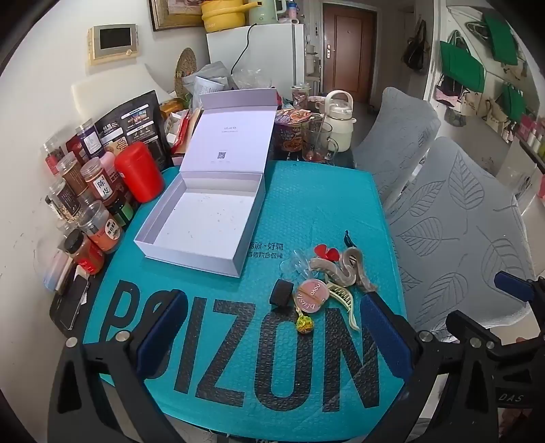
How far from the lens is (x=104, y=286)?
0.350 m

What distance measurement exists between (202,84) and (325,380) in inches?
33.38

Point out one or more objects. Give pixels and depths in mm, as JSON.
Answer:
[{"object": "open white cardboard box", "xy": [204, 218], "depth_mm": 452}]

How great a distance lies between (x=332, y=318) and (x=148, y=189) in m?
0.531

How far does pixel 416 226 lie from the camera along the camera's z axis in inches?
16.76

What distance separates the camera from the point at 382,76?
7.771 feet

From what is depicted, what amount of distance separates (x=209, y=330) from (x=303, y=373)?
0.532ft

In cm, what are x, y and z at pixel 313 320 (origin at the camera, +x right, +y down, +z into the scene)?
(6.8, 14.2, 30.5)

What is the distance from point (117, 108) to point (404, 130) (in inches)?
37.28

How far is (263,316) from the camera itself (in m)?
0.316

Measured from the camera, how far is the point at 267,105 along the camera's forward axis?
0.501 metres

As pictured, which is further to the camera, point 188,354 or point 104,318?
point 104,318

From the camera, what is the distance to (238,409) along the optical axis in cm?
21.5

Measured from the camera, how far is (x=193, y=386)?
0.237 metres

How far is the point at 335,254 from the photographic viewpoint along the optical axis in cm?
33.8

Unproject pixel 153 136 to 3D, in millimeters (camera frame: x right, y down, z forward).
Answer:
(-339, -273, 489)

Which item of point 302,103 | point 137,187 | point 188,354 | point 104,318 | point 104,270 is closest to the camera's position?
point 188,354

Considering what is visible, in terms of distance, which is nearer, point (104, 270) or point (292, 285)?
point (292, 285)
